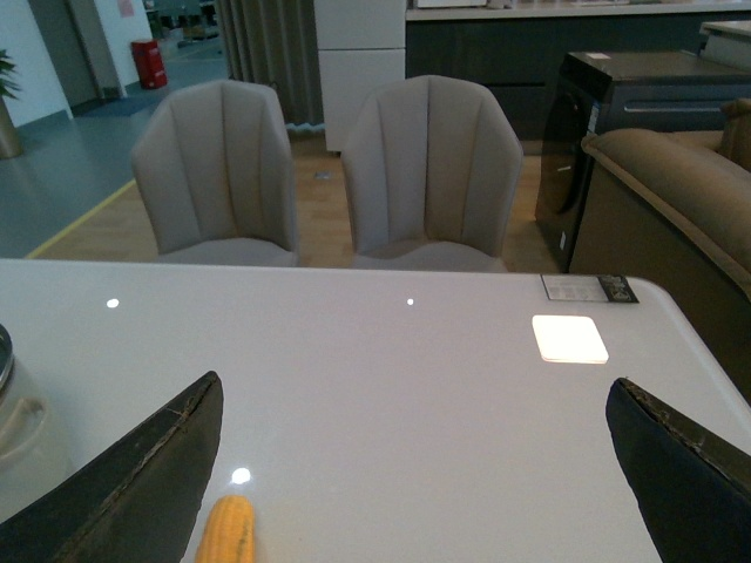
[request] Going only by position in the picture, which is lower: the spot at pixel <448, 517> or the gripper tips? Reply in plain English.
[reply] In the picture, the spot at pixel <448, 517> appears lower than the gripper tips.
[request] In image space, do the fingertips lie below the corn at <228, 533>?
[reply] No.
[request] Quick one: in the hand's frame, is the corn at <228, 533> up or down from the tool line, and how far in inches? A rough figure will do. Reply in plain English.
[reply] Estimate: 11 inches down.
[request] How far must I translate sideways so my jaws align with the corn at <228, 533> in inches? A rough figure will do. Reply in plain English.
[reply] 5 inches left, approximately.
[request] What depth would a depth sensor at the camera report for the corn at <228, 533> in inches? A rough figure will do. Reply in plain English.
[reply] 15 inches, roughly.
